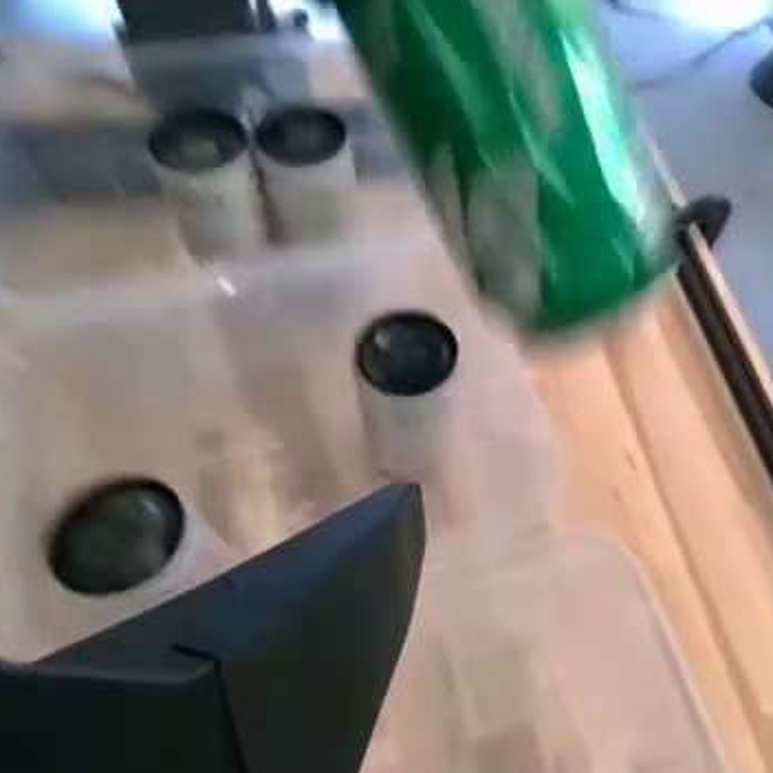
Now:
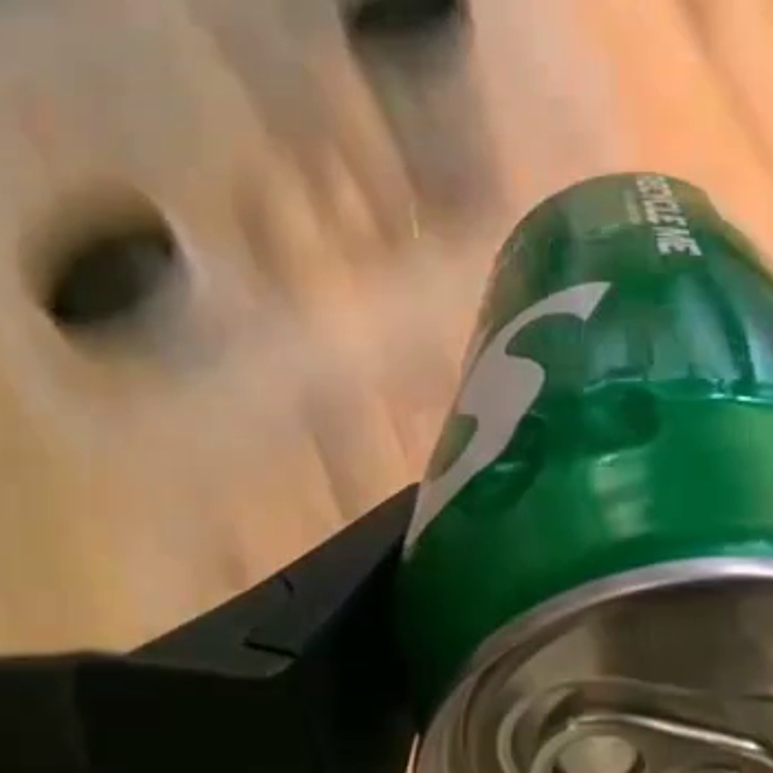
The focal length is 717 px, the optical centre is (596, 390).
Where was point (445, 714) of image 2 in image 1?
moved
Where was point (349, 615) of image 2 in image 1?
on the gripper
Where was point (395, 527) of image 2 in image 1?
on the gripper
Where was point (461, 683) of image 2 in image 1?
moved
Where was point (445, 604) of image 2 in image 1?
on the gripper
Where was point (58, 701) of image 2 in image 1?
on the gripper
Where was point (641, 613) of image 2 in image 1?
moved
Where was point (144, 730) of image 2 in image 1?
on the gripper
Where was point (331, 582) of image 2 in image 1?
on the gripper
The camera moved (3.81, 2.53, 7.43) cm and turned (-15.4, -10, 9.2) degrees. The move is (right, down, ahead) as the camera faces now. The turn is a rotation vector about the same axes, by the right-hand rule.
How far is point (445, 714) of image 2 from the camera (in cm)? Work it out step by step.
In image 1: it moved, so can't triangulate
Depth ≈ 6.8 cm
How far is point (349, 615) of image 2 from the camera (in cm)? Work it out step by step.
In image 1: it moves with the camera, so can't triangulate
Depth ≈ 7.1 cm
